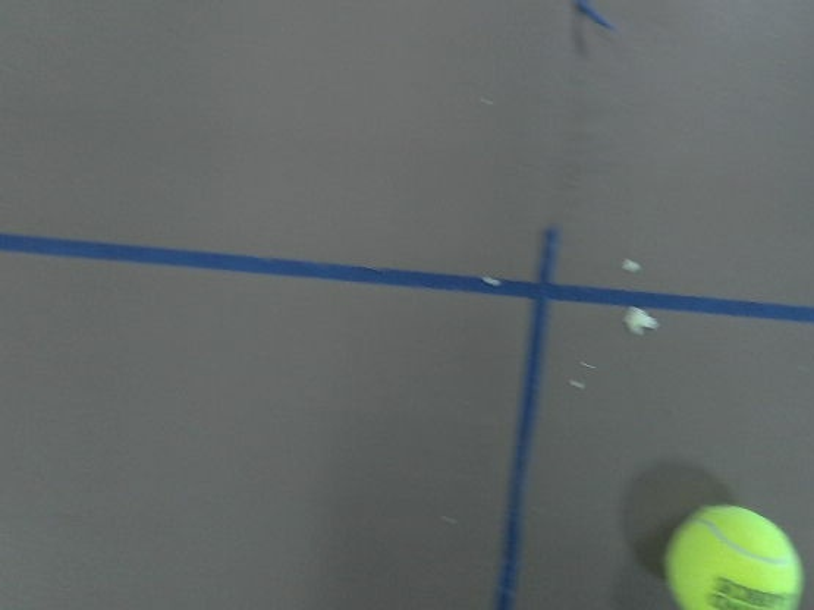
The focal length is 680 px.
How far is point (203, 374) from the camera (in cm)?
39.6
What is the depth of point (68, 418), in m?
0.393
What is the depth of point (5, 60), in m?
0.389
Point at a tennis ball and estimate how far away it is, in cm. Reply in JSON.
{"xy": [731, 559], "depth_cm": 36.7}
